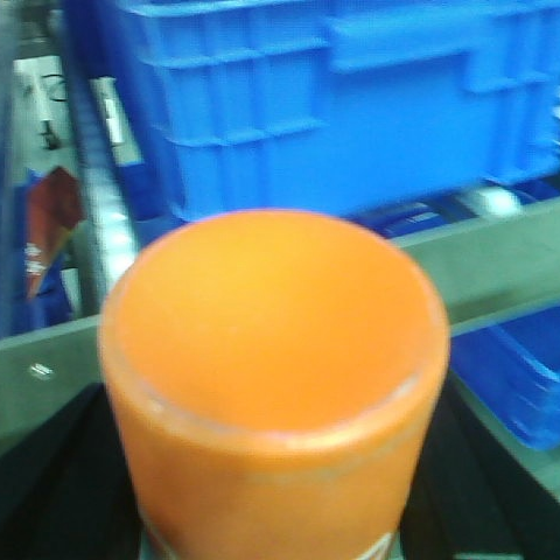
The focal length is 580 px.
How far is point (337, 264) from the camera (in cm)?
8.6
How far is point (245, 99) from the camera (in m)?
0.356
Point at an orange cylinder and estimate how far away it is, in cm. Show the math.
Position in the image: (275, 363)
Opposite edges: (105, 385), (442, 385)
Apparent size = 442 - 105 = 337 px
Actual size: about 4.3 cm
Distance = focal length * actual size / apparent size = 580 * 4.3 / 337 = 7.4 cm
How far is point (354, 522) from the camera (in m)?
0.075
